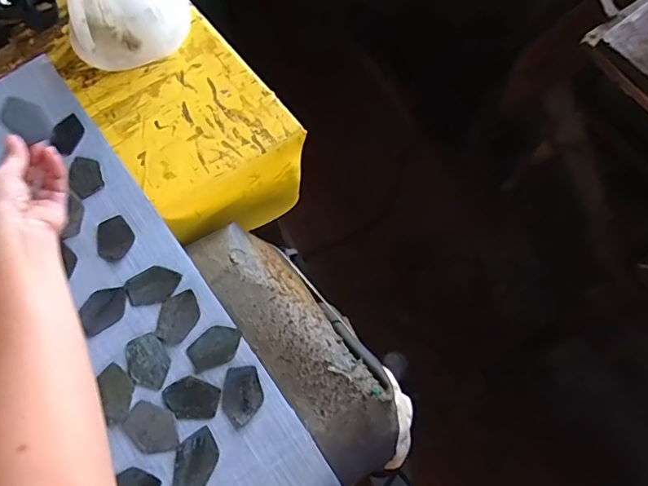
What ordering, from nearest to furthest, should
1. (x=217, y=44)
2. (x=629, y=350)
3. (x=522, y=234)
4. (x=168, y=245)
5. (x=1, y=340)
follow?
(x=1, y=340) → (x=168, y=245) → (x=217, y=44) → (x=629, y=350) → (x=522, y=234)

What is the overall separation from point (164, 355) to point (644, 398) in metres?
1.398

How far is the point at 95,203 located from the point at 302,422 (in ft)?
1.080

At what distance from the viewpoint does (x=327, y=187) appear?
2.005 meters

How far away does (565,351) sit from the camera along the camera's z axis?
1.467m

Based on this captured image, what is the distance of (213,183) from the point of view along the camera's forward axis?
54.4 cm

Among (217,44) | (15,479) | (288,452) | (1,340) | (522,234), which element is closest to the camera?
(15,479)

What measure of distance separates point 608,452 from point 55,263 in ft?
4.980

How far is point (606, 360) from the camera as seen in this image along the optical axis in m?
1.408

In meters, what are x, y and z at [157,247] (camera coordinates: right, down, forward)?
(-0.178, 0.005, 0.512)

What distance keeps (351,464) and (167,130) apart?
426 mm

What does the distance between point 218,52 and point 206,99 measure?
0.076 meters

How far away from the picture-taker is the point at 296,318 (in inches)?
19.68

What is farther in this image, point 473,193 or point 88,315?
point 473,193

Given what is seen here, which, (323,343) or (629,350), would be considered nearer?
(323,343)

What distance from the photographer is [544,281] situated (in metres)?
1.536

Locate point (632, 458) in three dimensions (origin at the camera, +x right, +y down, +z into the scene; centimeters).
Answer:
(85.6, 59.9, 134.8)

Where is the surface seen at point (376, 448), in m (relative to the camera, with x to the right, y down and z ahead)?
(0.054, 0.211, 0.495)

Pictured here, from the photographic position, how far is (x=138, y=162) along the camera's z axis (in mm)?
557

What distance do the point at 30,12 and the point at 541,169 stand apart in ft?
4.208

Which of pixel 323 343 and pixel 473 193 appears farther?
pixel 473 193

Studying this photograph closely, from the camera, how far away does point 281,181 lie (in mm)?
603

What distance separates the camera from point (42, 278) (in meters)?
0.362
